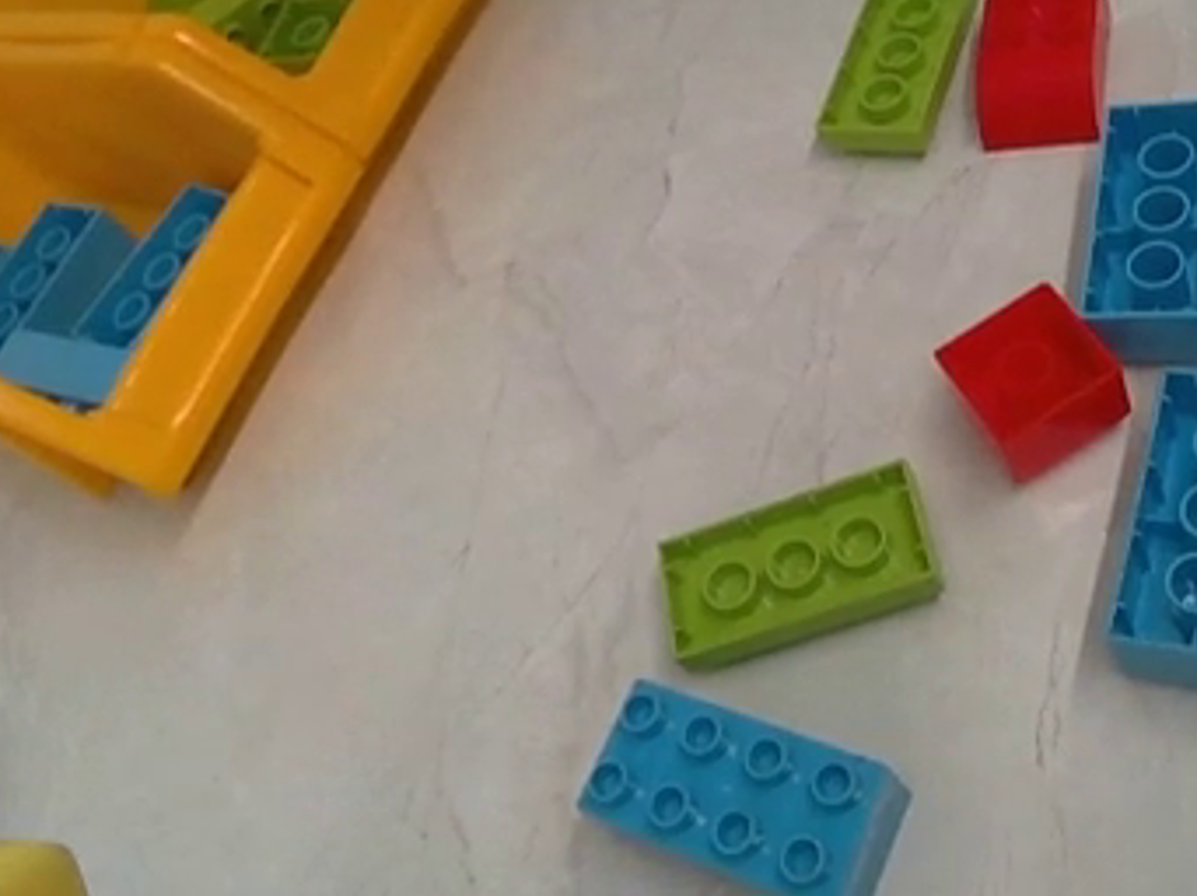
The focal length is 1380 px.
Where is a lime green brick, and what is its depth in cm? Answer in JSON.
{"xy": [831, 558], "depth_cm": 31.9}
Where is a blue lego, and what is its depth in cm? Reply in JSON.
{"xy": [792, 813], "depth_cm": 27.8}
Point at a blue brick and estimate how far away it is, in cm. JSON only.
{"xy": [1156, 271], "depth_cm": 32.2}
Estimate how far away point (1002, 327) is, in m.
0.317
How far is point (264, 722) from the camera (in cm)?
36.2
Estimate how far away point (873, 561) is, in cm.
31.1
